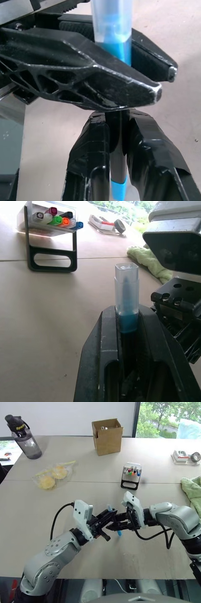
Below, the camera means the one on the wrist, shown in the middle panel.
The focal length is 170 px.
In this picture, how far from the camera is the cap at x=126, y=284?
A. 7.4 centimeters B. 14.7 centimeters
A.
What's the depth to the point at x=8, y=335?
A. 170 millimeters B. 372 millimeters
A.
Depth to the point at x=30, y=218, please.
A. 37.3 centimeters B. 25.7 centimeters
B.
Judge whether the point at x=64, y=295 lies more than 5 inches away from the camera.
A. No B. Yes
B.
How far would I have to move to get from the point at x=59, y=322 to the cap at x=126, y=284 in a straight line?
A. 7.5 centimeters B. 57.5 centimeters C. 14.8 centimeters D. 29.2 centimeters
C.
